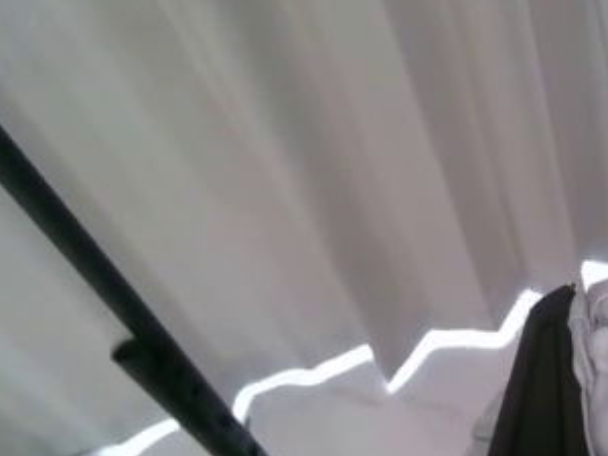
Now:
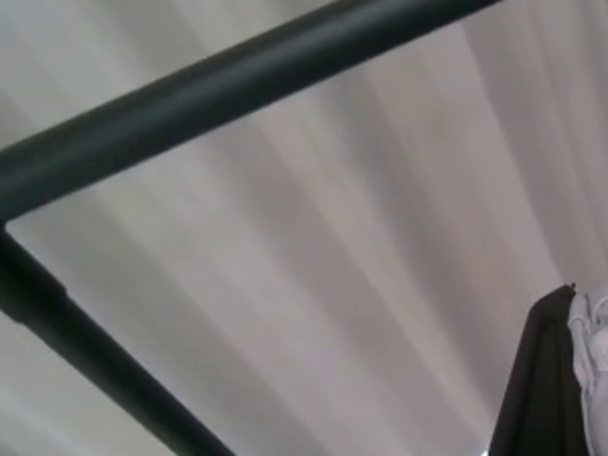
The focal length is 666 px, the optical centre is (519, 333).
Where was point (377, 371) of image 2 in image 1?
[245, 232]
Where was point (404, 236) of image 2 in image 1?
[276, 81]
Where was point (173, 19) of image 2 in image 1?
out of view
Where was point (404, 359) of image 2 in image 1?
[274, 222]
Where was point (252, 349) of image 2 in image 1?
[108, 188]
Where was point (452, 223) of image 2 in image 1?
[329, 77]
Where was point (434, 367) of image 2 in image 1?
[306, 235]
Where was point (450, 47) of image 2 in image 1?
out of view
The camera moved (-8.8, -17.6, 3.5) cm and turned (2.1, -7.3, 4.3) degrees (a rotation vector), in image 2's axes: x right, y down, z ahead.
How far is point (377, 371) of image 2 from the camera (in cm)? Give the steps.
Match in image 1: (245, 232)
Lens distortion: small
Corrected for the turn = (245, 232) rotated by (-2.1, 7.3, -4.3) degrees = (335, 277)
Disparity in y = 277 - 371 = -94 px
Pixels from centre = 277 - 333 = -56 px
Depth = (focal length * move down - pixels from centre * move ahead) / disparity = (666 * (-17.6) - (-56) * 3.5) / (-94) = (-11721.6 - (-196)) / (-94) = -11525.6 / (-94) = 122.6 cm
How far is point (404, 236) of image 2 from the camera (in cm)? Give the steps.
Match in image 1: (276, 81)
Lens distortion: small
Corrected for the turn = (276, 81) rotated by (-2.1, 7.3, -4.3) degrees = (355, 132)
Disparity in y = 132 - 236 = -104 px
Pixels from centre = 132 - 333 = -201 px
Depth = (focal length * move down - pixels from centre * move ahead) / disparity = (666 * (-17.6) - (-201) * 3.5) / (-104) = (-11721.6 - (-703.5)) / (-104) = -11018.1 / (-104) = 105.9 cm
